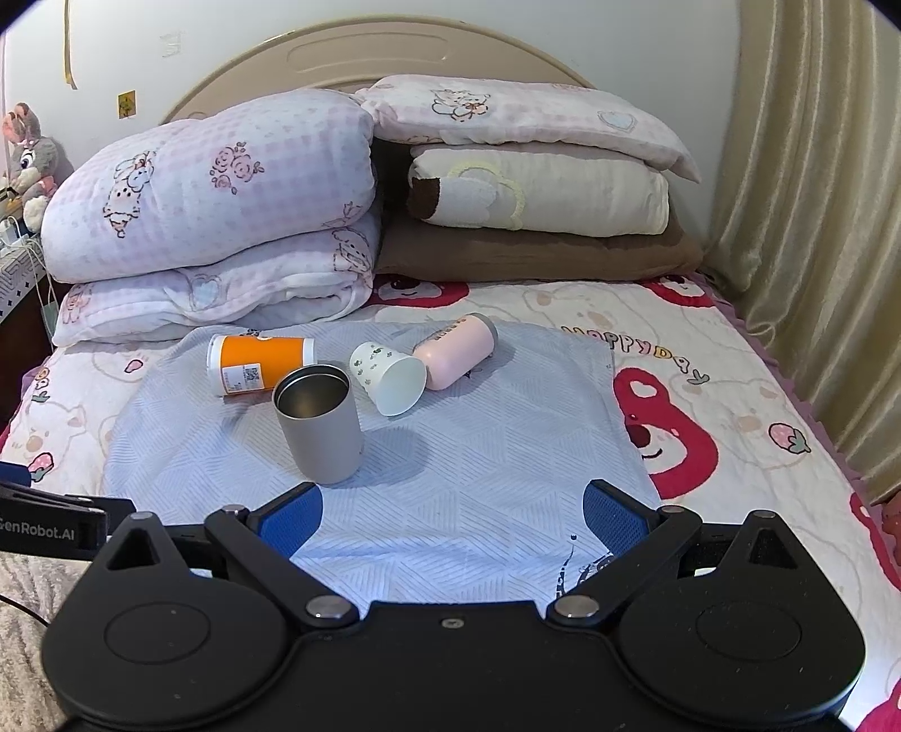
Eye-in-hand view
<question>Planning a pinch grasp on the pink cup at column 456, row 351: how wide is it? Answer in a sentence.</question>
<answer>In reality, the pink cup at column 456, row 351 is 59 mm wide.</answer>
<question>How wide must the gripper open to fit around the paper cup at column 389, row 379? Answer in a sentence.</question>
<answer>The paper cup at column 389, row 379 has a width of 64 mm.</answer>
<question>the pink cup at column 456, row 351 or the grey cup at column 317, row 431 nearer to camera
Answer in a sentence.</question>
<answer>Out of the pink cup at column 456, row 351 and the grey cup at column 317, row 431, closest to the camera is the grey cup.</answer>
